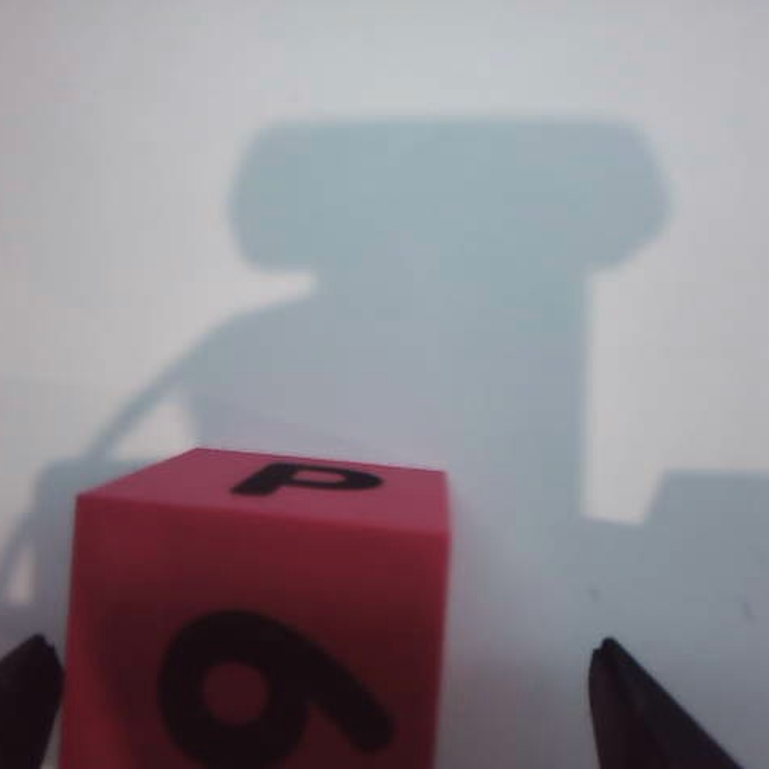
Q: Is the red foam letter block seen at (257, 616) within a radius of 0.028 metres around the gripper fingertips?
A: yes
